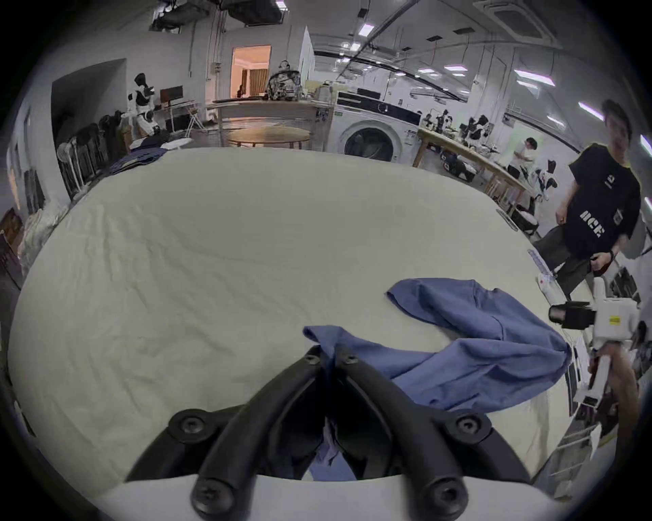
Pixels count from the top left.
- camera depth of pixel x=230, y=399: 16 centimetres.
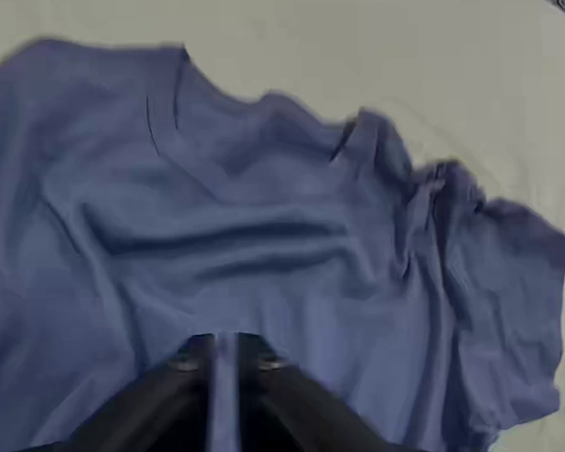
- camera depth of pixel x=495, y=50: 46 centimetres.
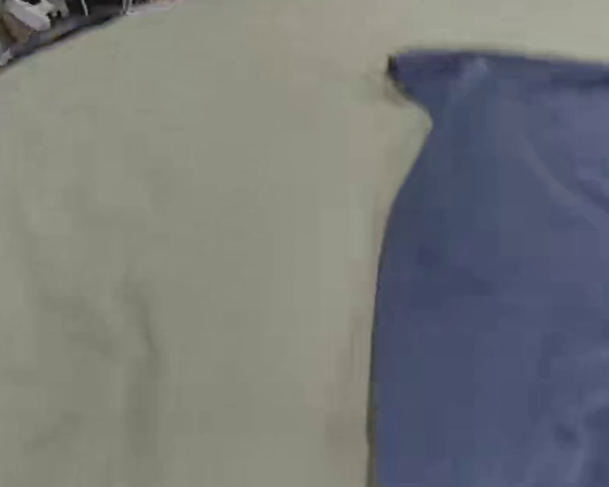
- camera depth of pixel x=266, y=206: 27 centimetres.
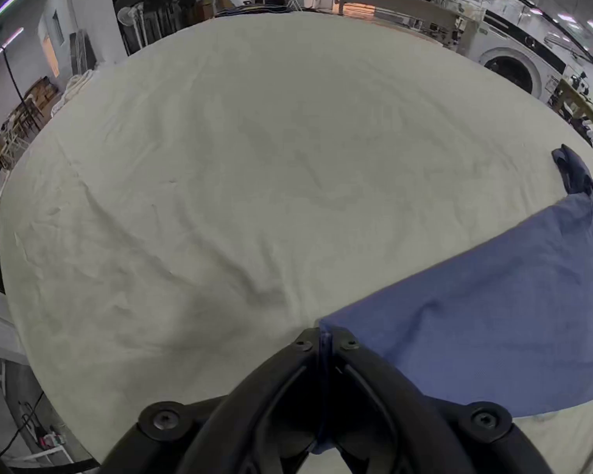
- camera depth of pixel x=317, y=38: 33 centimetres.
